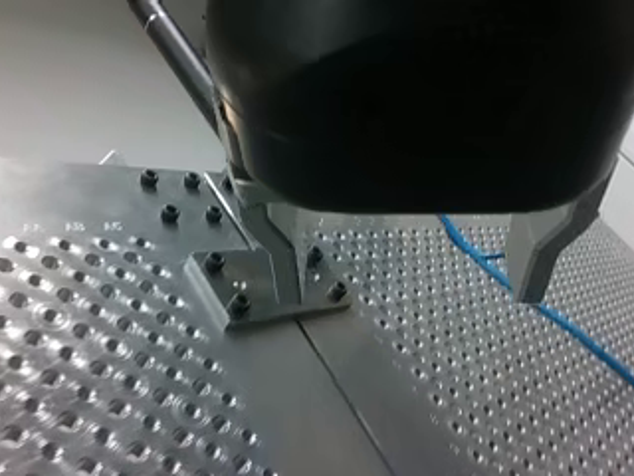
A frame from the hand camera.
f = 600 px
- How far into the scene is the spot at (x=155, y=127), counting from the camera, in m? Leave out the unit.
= 0.482
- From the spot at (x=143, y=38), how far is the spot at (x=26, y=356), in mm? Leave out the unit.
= 413
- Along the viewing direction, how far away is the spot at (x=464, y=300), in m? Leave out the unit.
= 0.480
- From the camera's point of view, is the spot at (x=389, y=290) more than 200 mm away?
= yes
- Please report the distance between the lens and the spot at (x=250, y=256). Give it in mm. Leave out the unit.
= 362
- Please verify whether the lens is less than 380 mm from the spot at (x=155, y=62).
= no
